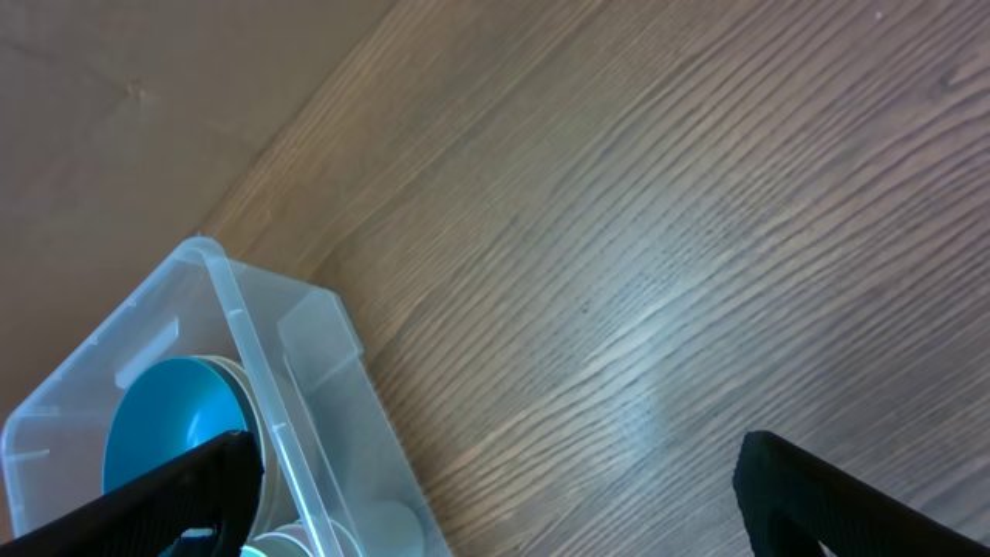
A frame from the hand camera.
Input: Determine the axial distance between the fingertips and the blue bowl at column 180, row 407. Answer in cm. Round it.
Output: Still 27 centimetres.
Input: In the photo, does the blue bowl at column 180, row 407 appear to the left of the hand?
Output: yes
Input: How far ahead, along the approach direction, is the container at column 187, row 304 from the gripper fingers, in cm? Round it.
Output: Estimated 28 centimetres.
Input: Tell me which way, left or right, the TCP should go for the container at column 187, row 304.
Output: Easy: left.
